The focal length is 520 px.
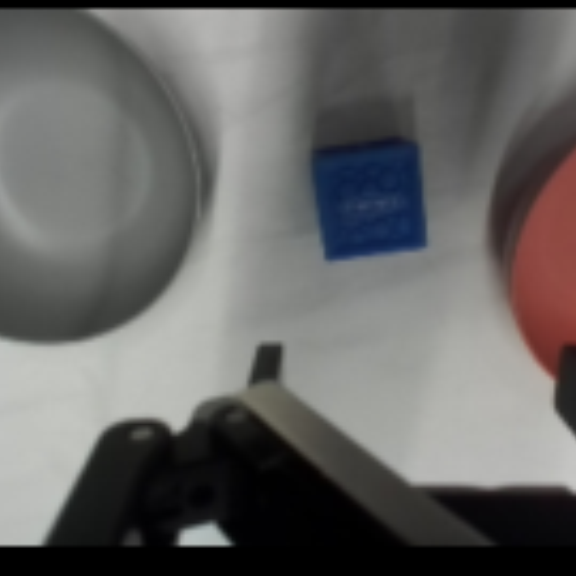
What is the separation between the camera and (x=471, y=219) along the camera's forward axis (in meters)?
0.317

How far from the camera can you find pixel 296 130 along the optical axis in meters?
0.304

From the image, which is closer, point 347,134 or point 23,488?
point 347,134

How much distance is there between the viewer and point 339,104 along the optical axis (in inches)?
11.76

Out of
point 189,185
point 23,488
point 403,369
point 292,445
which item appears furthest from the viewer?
point 23,488

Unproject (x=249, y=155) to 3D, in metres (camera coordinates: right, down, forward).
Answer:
(-0.023, -0.080, 0.310)

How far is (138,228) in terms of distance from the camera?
32.5 cm

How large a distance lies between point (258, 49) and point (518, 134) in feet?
0.526

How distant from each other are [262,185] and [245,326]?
95mm

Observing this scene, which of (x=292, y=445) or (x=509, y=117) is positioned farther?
(x=509, y=117)

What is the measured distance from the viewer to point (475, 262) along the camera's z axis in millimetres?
326

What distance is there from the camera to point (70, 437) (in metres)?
0.383

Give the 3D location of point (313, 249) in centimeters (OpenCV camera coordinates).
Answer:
(1.7, -2.5, 32.8)

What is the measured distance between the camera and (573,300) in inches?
12.90

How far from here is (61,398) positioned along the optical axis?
0.372 m

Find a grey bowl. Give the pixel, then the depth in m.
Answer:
[19,172], 0.320 m

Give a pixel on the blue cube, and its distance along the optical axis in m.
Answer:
(369, 198), 0.269 m

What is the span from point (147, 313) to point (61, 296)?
0.052 metres

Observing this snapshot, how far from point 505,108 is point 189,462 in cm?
28.1
